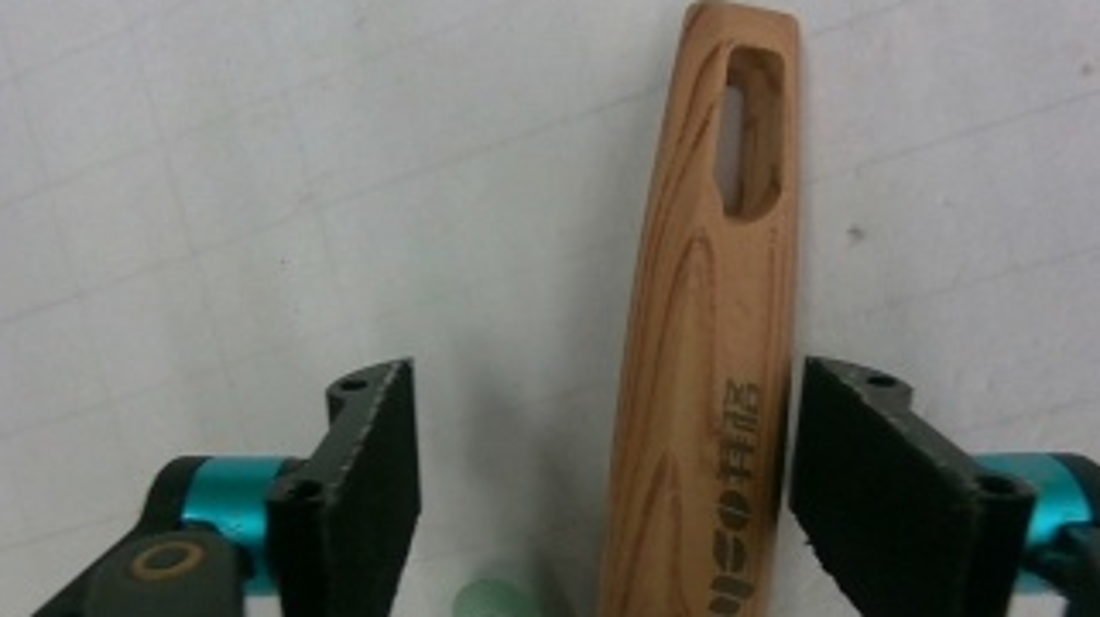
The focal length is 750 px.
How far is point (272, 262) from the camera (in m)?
0.118
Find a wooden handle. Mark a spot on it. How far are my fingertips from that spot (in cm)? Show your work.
Where the fingertips would meet: at (591, 429), depth ≈ 11.2 cm
Wooden handle: at (711, 327), depth ≈ 8.9 cm
Ahead = object depth - fingertip depth = 8.9 - 11.2 = -2.3 cm
Right of the fingertips ≈ 1.2 cm
Down from the fingertips ≈ -1.4 cm
Distance = sqrt(ahead^2 + right^2 + down^2) = sqrt((-2.3)^2 + 1.2^2 + (-1.4)^2) = 2.9 cm
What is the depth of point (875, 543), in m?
0.074
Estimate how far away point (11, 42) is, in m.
0.125
